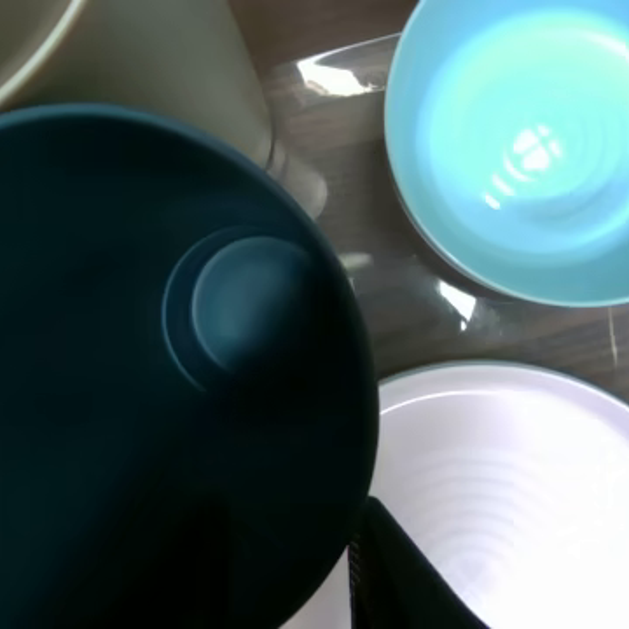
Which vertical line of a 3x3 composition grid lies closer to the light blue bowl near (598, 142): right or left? right
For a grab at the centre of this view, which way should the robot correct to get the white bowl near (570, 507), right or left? right
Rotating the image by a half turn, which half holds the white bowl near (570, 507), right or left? left
